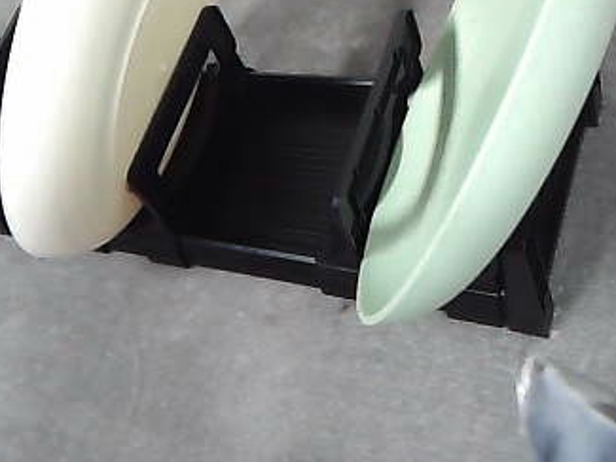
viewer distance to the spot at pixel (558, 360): 35.9 cm
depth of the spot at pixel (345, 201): 35.2 cm
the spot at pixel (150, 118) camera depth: 38.8 cm
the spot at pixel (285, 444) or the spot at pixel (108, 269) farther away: the spot at pixel (108, 269)
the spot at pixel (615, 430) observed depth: 11.2 cm
